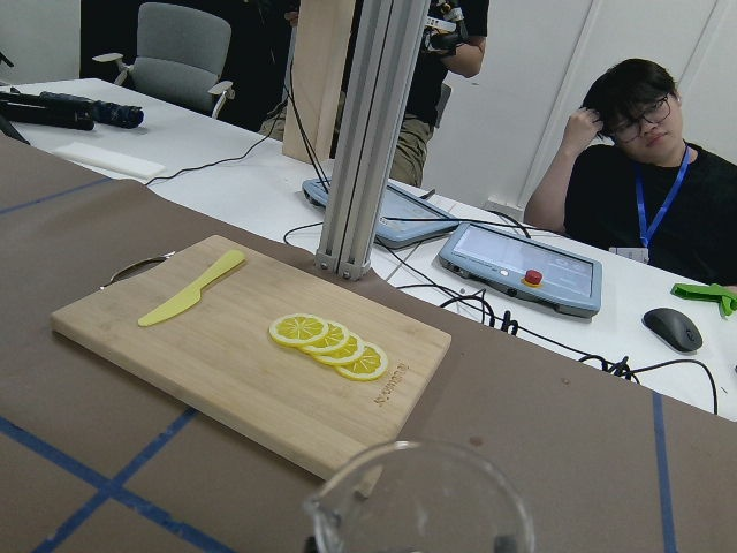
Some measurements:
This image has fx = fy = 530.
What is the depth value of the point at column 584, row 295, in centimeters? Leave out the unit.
95.5
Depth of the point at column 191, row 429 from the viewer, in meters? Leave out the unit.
0.434
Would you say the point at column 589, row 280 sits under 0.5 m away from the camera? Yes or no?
No.
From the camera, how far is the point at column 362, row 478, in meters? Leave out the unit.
0.420
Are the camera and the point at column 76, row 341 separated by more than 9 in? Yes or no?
Yes.
